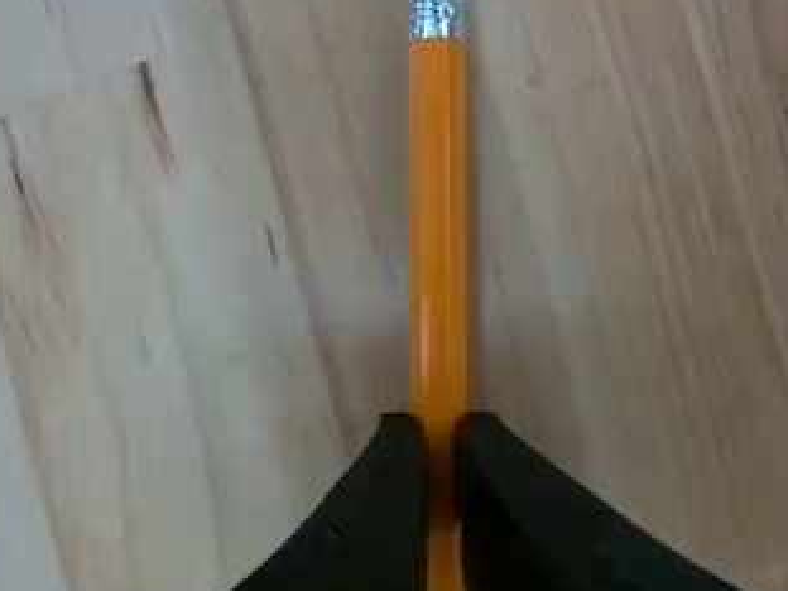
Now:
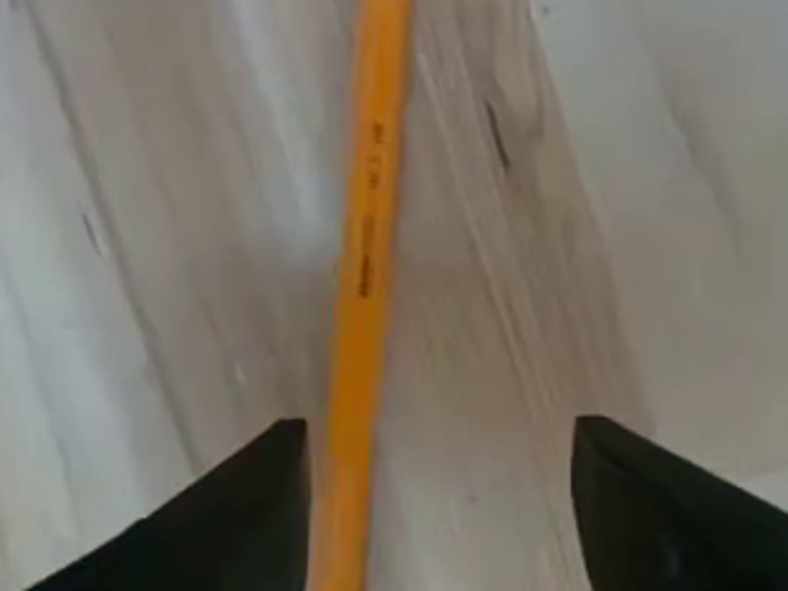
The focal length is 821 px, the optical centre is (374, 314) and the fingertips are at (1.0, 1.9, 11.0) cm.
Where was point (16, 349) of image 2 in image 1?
[174, 380]
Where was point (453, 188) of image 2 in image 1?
[735, 217]
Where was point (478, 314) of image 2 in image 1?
[758, 377]
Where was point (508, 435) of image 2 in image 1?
out of view
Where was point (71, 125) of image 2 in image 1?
[261, 123]
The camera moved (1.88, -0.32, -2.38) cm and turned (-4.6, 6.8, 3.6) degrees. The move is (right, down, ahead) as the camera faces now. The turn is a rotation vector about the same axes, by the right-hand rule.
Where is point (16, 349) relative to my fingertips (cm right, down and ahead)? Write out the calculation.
In image 1: (174, 380)
Lens distortion: small
Without the rotation = (174, 380) rotated by (4.6, -6.8, -3.6) degrees = (71, 331)
Shift in x = 71 - 16 = 55 px
Pixels from centre = 71 - 374 = -303 px
Depth = (focal length × move right - pixels from centre × move ahead) / shift = (821 × 1.88 - (-303) × (-2.38)) / 55 = (1543.48 - 721.14) / 55 = 822.34 / 55 = 15.0 cm
Right of the camera = (x - centre x) × depth / focal length = (16 - 374) × 15.0 / 821 = -6.5 cm
Down from the camera = (y - centre y) × depth / focal length = (349 - 314) × 15.0 / 821 = 0.6 cm
Offset = (right, down, depth) - fingertips = (-6.5, 0.6, 15.0) - (1.0, 1.9, 11.0) = (-7.5, -1.3, 4.0) cm
Between the fingers? no
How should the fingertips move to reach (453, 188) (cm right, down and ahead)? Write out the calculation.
In image 1: (735, 217)
Lens distortion: small
Without the rotation = (735, 217) rotated by (4.6, -6.8, -3.6) degrees = (619, 136)
Shift in x = 619 - 453 = 166 px
Pixels from centre = 619 - 374 = 245 px
Depth = (focal length × move right - pixels from centre × move ahead) / shift = (821 × 1.88 - 245 × (-2.38)) / 166 = (1543.48 - (-583.1)) / 166 = 2126.58 / 166 = 12.8 cm
Right of the camera = (x - centre x) × depth / focal length = (453 - 374) × 12.8 / 821 = 1.2 cm
Down from the camera = (y - centre y) × depth / focal length = (188 - 314) × 12.8 / 821 = -2.0 cm
Offset = (right, down, depth) - fingertips = (1.2, -2.0, 12.8) - (1.0, 1.9, 11.0) = (0.2, -3.9, 1.8) cm
Between the fingers? no
